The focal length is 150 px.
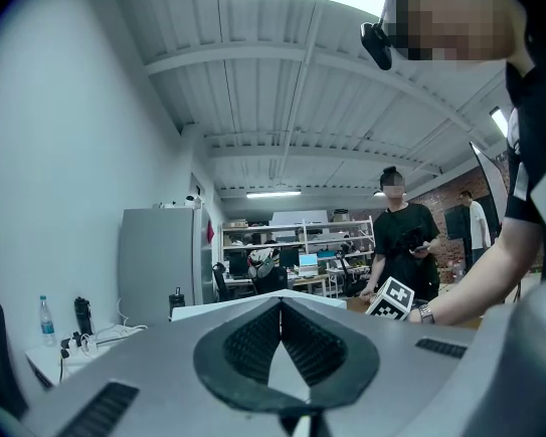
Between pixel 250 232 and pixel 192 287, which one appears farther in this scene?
pixel 250 232

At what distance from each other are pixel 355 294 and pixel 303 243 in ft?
5.339

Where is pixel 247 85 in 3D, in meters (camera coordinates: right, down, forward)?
(-0.286, -1.471, 1.375)

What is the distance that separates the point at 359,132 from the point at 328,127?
0.552 metres

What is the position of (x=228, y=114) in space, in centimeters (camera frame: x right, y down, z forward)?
(-57.6, -135.5, 172.4)

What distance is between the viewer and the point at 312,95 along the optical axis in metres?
1.506

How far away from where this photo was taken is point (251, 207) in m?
4.083

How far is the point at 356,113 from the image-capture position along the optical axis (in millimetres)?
1684

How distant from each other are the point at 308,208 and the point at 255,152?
7.538ft

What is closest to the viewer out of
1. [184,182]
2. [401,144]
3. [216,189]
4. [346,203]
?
[184,182]

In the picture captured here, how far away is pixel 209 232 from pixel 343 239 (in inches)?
146.01

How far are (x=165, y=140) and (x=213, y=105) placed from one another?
714mm

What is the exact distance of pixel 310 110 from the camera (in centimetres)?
171.3

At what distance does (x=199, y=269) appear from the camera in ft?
2.660

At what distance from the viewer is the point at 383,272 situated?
99.0 cm

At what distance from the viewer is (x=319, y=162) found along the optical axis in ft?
9.427

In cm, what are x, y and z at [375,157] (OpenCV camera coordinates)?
(197.8, -121.5, 250.7)

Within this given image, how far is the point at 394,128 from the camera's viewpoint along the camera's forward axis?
1.817 meters

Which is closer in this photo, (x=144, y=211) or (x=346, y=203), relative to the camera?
(x=144, y=211)

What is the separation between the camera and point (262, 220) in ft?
14.669

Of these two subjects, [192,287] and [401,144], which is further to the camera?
[401,144]

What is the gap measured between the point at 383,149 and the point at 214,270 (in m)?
3.700

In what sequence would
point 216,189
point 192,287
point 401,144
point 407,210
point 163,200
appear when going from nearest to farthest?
point 192,287 < point 407,210 < point 163,200 < point 401,144 < point 216,189
